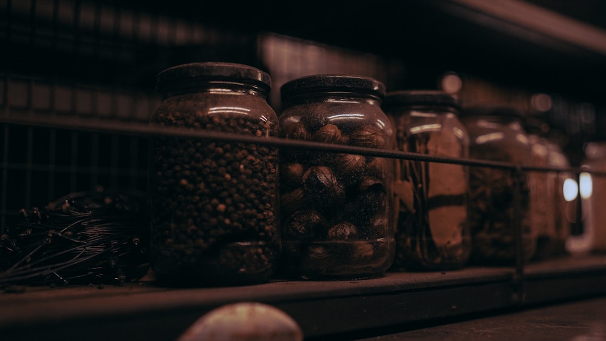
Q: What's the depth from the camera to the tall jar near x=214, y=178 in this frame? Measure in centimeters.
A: 59.2
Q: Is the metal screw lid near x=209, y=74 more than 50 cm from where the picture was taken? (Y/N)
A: Y.
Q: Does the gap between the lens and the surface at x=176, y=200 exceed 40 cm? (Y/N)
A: Y.
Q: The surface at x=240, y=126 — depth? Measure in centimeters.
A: 60.9
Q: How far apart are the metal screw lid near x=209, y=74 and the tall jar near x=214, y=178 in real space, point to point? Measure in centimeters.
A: 7.8
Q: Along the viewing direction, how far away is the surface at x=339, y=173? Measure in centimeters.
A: 65.2
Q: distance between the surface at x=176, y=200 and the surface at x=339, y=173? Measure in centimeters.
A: 12.7
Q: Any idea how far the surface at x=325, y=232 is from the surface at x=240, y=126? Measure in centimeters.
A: 10.5
